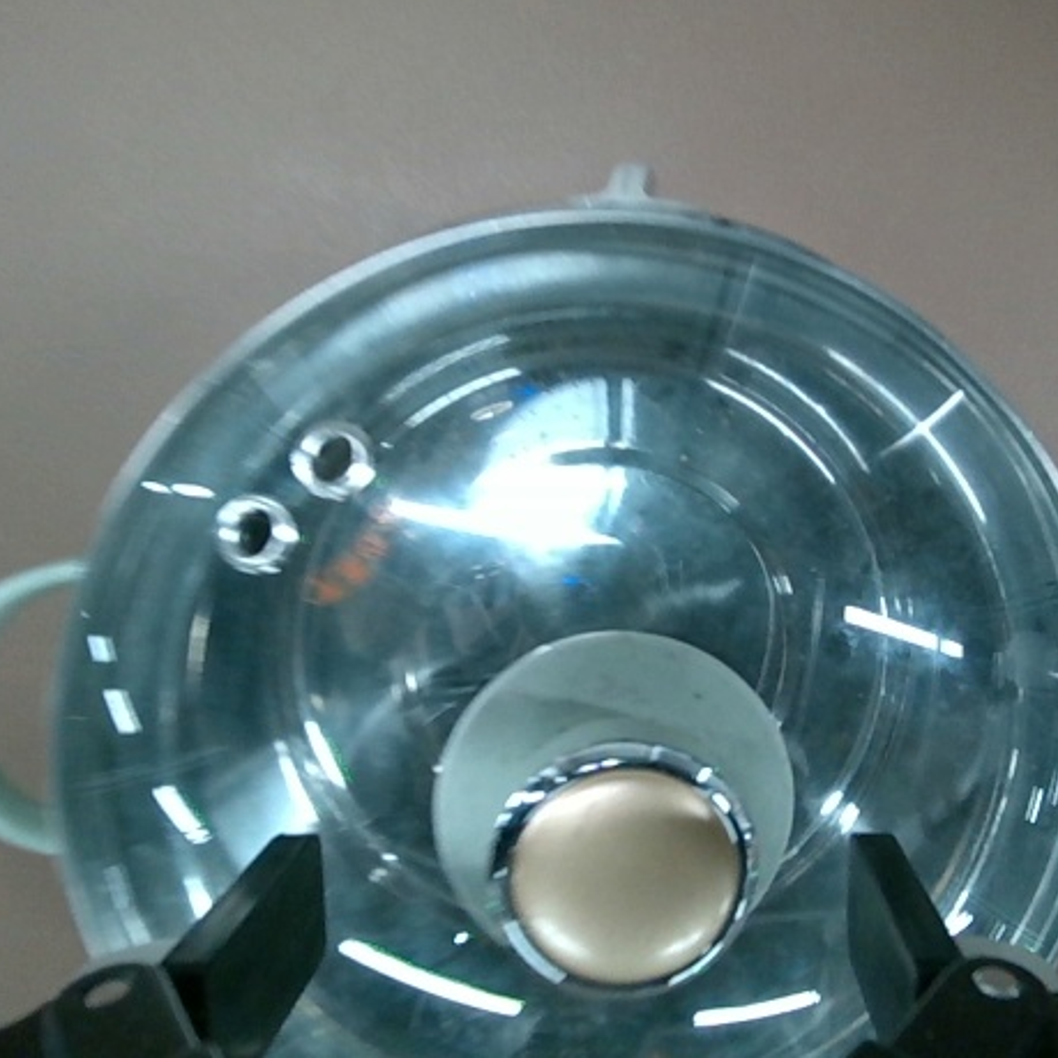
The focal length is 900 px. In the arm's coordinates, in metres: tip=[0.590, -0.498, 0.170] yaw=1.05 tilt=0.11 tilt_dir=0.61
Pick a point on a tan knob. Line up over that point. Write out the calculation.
Tan knob: pixel (618, 872)
Going straight down, the gripper lands at: (587, 852)
Error right in the picture ≈ 0.006 m
Error up in the picture ≈ 0.004 m
Picture right, in the arm's axes = (cos(yaw), sin(yaw)) = (cos(1.05), sin(1.05)) = (0.498, 0.867)
Picture up, in the arm's axes = (-sin(yaw), cos(yaw)) = (-0.867, 0.498)
Move = error right · picture right + error up · picture up = 0.006 · (0.498, 0.867) + 0.004 · (-0.867, 0.498) = (0.000, 0.007) m
New position = tip + move = (0.590, -0.498) + (0.000, 0.007) = (0.590, -0.491) m
Distance to move = √(0.000² + 0.007²) = 0.007 m
Lined up already (within 0.02 m)? 0.007 < 0.02, so yes
